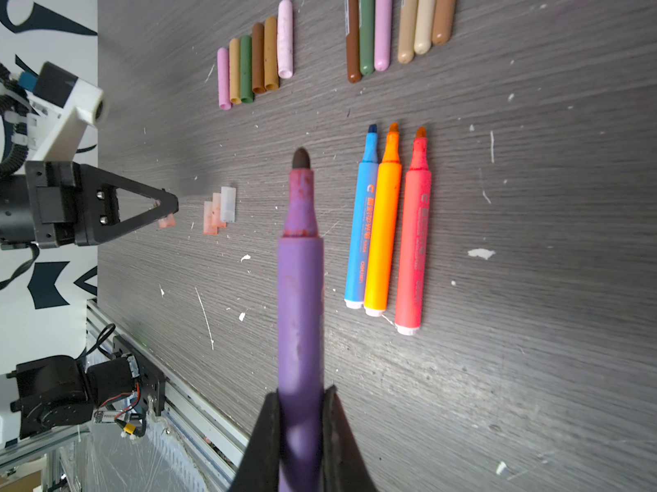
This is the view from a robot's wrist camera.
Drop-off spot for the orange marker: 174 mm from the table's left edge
What's the length of the vector from the thick purple marker @ (302, 276) to the spot at pixel (500, 446)? Use meters.
0.169 m

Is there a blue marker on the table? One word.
Yes

Any idea how far the grey wood-grain table @ (542, 341) is from the thin muted pens @ (383, 37)? Use meters.
0.197 m

Could you work out the distance between the spot at pixel (610, 61) and the spot at pixel (586, 115)? Use meters.
0.022 m

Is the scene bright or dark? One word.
Bright

Estimate the true distance between the opaque muted caps @ (257, 64) and the spot at pixel (433, 431). Use meters.
0.314 m

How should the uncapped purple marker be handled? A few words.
Keep its tip off surfaces

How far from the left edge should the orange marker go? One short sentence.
It should go 174 mm from the left edge.

